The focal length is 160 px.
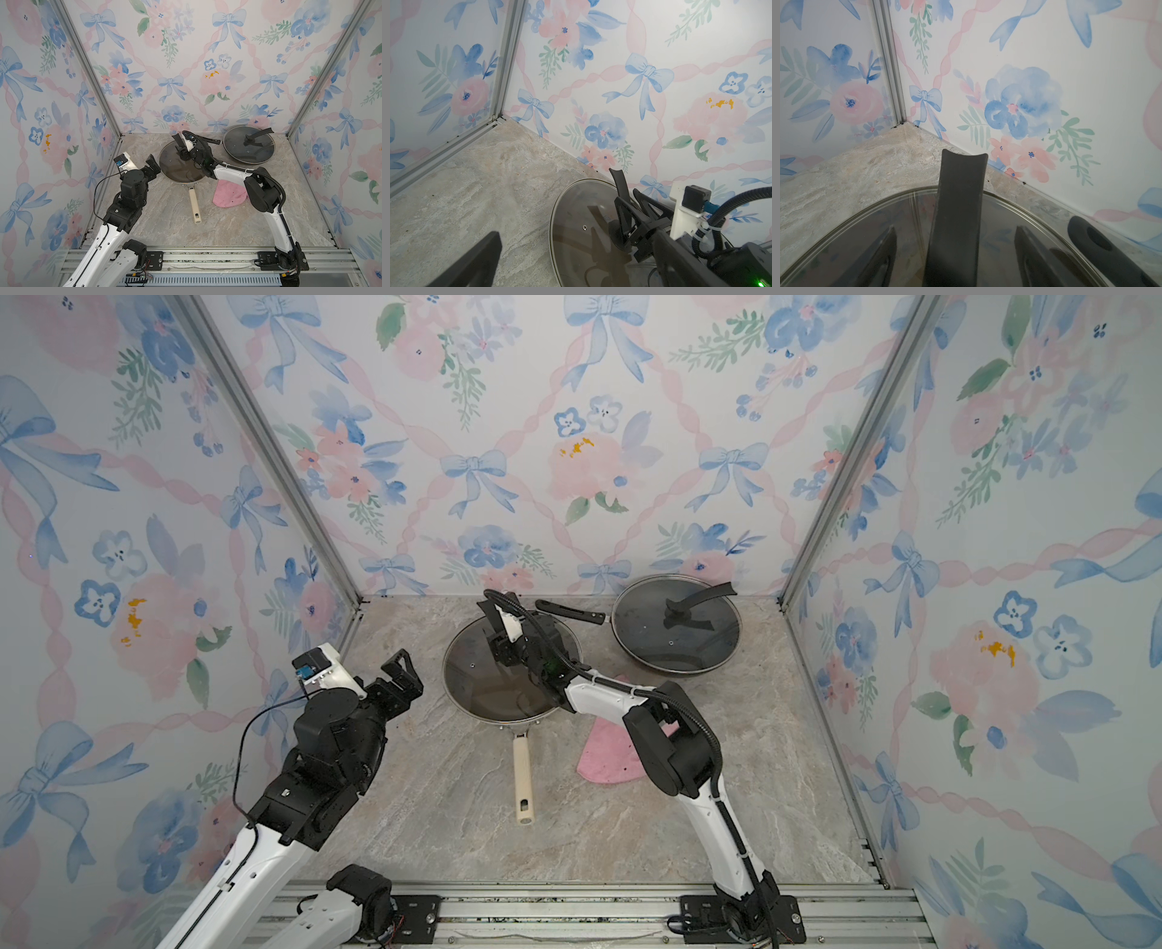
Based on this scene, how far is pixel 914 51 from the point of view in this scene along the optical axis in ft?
1.404

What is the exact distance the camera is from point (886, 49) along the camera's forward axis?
0.451 m

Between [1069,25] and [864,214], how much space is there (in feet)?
1.206

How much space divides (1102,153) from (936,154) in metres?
0.342

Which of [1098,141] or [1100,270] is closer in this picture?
[1100,270]

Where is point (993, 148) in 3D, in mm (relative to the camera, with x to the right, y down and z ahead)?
(55, 11, 411)

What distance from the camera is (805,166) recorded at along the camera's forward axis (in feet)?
1.297

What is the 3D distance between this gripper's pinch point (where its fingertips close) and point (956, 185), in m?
0.036

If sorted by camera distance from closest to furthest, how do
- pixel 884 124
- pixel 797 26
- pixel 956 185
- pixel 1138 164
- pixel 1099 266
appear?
1. pixel 956 185
2. pixel 1099 266
3. pixel 1138 164
4. pixel 797 26
5. pixel 884 124

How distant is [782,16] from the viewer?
0.283 meters

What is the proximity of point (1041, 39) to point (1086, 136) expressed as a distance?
0.171m

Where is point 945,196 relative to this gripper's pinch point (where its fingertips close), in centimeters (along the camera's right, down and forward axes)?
(-1.2, -1.5, 2.1)

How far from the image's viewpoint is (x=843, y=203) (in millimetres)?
287

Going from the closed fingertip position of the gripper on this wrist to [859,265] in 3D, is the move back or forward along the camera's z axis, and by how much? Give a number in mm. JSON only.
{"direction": "back", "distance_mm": 28}

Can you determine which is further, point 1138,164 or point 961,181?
point 1138,164

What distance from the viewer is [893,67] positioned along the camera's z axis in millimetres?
480

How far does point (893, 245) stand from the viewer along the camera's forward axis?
0.081 metres

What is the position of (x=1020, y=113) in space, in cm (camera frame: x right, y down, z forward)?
(10.0, -5.8, 33.9)

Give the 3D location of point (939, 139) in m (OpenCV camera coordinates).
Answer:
(-0.102, -0.013, 0.507)

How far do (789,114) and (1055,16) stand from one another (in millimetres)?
564

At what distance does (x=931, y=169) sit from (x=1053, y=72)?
0.306 m

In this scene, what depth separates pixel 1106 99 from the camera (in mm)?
259

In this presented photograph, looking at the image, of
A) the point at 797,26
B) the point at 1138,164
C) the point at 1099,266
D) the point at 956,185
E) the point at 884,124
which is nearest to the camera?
the point at 956,185

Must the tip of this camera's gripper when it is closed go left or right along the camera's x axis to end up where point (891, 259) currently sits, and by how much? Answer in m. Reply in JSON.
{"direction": "left", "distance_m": 0.035}

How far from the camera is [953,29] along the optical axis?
34.4cm

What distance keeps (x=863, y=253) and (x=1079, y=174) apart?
0.360 metres
